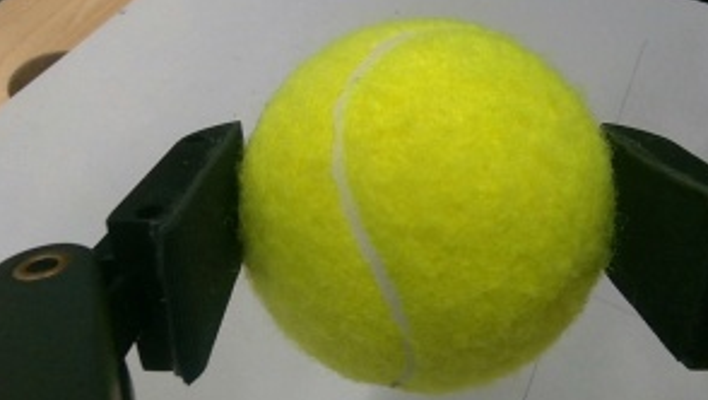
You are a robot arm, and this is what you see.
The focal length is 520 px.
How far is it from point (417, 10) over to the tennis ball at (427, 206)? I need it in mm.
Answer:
291
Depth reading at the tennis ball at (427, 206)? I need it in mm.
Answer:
76
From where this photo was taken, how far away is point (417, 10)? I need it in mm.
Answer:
338
